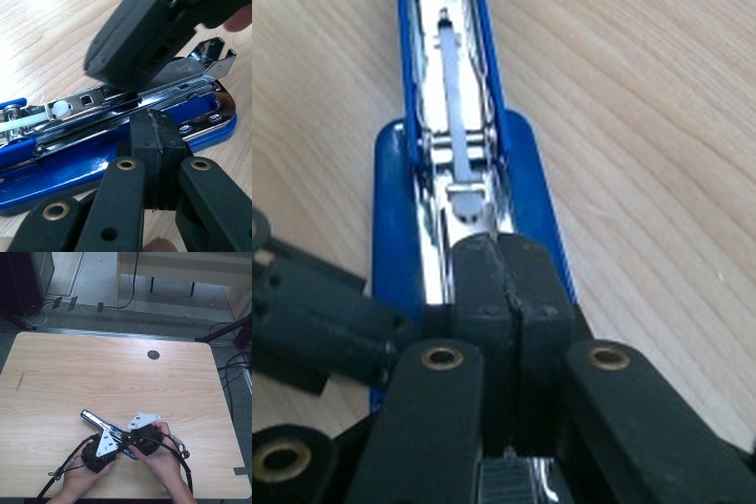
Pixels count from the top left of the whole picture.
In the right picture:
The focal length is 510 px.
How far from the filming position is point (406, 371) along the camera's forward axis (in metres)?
0.066

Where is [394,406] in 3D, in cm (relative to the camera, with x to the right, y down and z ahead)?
(-1.3, 1.8, 5.9)

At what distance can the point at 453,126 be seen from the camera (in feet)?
0.427

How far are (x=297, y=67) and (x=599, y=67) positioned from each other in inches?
4.15

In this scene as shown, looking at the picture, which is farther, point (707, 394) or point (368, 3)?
point (368, 3)

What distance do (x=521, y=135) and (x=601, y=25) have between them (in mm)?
67

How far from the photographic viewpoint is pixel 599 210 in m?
0.160

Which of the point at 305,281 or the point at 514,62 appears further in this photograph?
the point at 514,62

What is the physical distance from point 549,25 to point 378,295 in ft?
0.399

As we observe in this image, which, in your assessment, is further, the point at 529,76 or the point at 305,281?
the point at 529,76

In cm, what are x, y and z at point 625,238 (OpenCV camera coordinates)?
(3.6, -0.4, 15.7)

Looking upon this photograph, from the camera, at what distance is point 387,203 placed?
144 millimetres

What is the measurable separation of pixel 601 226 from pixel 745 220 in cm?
4.4

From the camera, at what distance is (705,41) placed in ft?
0.623

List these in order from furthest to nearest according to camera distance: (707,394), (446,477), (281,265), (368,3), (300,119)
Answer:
1. (368,3)
2. (300,119)
3. (707,394)
4. (281,265)
5. (446,477)

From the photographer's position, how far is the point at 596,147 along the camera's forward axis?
6.66 inches

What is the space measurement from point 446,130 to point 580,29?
3.43 inches

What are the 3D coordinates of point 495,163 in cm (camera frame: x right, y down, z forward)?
(-0.2, -2.1, 12.3)

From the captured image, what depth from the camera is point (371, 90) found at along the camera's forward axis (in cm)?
17.1

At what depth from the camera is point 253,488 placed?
0.162ft

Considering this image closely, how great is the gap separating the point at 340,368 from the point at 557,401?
44mm

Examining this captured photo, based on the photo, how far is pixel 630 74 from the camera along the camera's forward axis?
182mm

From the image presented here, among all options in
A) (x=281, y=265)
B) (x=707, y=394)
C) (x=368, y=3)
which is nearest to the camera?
(x=281, y=265)
